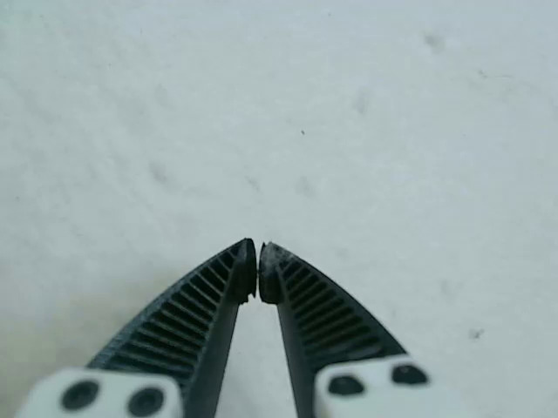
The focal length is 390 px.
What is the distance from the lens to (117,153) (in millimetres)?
178

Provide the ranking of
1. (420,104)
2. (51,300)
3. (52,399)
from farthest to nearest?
1. (420,104)
2. (51,300)
3. (52,399)

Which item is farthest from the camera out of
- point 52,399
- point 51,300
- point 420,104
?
point 420,104

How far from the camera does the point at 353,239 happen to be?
18.7cm

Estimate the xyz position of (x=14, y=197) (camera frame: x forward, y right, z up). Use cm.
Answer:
(16.6, -10.8, 0.2)

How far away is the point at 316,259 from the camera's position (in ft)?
0.59

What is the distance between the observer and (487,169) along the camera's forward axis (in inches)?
8.51

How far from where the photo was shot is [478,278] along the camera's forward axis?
0.19 m

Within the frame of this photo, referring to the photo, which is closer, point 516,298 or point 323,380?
point 323,380

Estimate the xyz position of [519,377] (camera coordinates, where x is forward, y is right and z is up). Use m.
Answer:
(0.183, 0.113, -0.081)

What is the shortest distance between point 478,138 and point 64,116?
0.21 metres

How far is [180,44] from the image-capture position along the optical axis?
0.657 feet

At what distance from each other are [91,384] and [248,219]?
10.9 cm

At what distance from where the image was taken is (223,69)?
0.656ft

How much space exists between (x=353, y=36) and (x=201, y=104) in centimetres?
9.5

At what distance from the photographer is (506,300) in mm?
193

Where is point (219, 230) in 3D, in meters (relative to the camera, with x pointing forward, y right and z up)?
(0.174, -0.024, -0.012)

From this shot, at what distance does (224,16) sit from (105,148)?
0.309 ft

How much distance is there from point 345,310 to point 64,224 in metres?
0.12

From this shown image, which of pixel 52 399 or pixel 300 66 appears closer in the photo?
pixel 52 399

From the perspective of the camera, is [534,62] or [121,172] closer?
[121,172]

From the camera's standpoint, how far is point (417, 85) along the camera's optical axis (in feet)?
0.73

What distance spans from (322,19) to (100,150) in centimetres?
13.6
